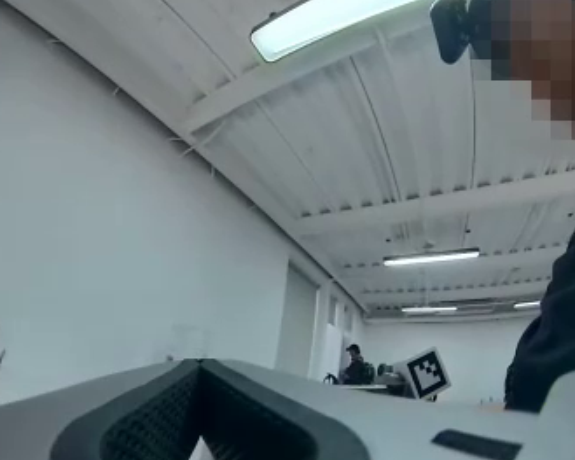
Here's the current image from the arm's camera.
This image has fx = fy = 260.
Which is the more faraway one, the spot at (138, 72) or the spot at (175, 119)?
The spot at (175, 119)
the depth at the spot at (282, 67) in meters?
1.53 m
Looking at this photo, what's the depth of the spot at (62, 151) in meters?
1.17 m
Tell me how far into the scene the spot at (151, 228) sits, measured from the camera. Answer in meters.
1.72 m
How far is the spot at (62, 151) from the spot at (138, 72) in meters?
0.83 m
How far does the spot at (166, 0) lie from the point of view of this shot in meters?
1.18 m
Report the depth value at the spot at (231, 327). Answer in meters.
2.39 m
